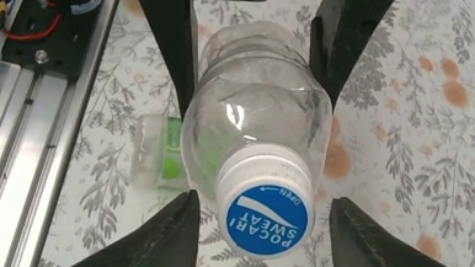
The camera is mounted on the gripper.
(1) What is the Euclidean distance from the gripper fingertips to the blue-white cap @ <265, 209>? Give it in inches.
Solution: The blue-white cap @ <265, 209> sits 0.3 inches from the gripper's fingertips.
